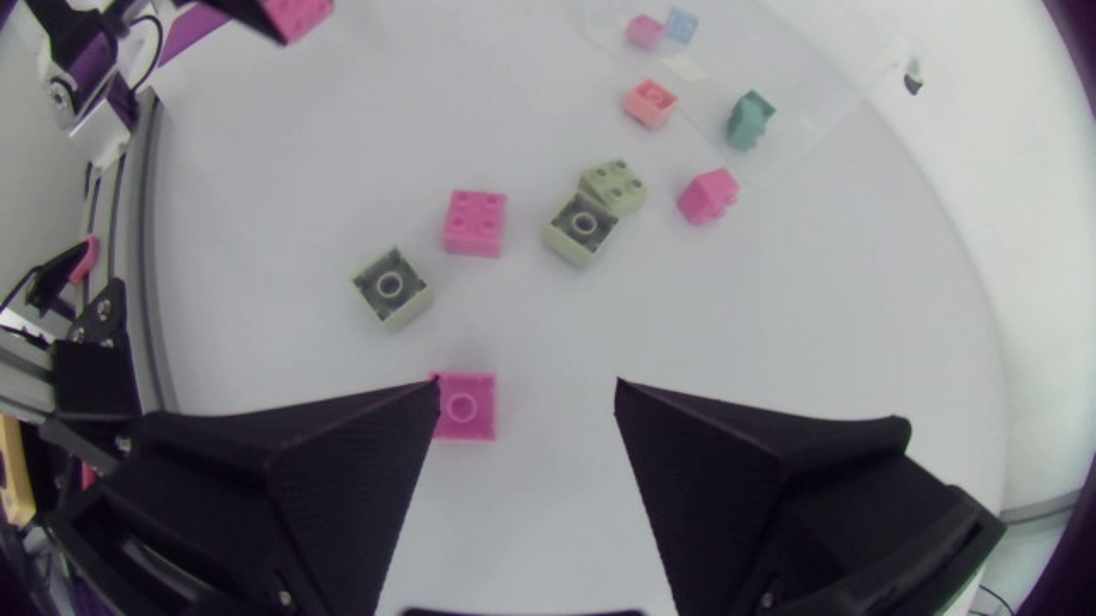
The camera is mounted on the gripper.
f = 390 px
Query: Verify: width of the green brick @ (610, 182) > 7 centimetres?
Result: No.
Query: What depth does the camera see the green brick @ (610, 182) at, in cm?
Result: 22.8 centimetres.
